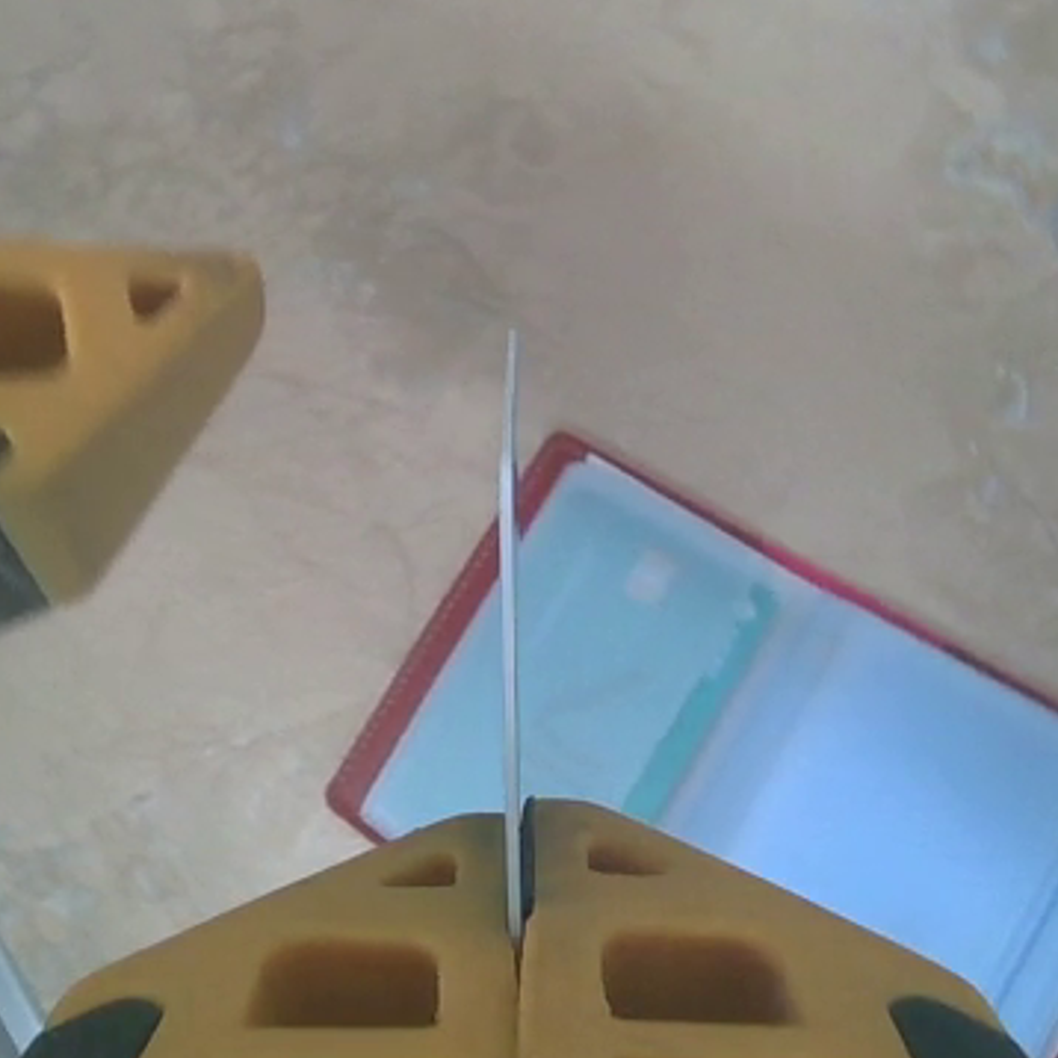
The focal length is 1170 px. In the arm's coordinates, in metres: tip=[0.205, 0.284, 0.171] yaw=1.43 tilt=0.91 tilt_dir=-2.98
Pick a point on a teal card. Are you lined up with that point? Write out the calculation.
Teal card: at (669, 660)
Going straight down, the gripper lands at: (815, 894)
Gap right in the picture ≈ -0.026 m
Gap up in the picture ≈ 0.047 m
Picture right, in the arm's axes = (cos(yaw), sin(yaw)) = (cos(1.43), sin(1.43)) = (0.140, 0.990)
Picture up, in the arm's axes = (-sin(yaw), cos(yaw)) = (-0.990, 0.140)
Move = gap right × picture right + gap up × picture up = -0.026 × (0.140, 0.990) + 0.047 × (-0.990, 0.140) = (-0.050, -0.019) m
Target = tip + move = (0.205, 0.284) + (-0.050, -0.019) = (0.155, 0.265) m
Distance to move = √((-0.050)² + (-0.019)²) = 0.053 m
Lined up (within 0.02 m)? 0.053 ≥ 0.02, so no
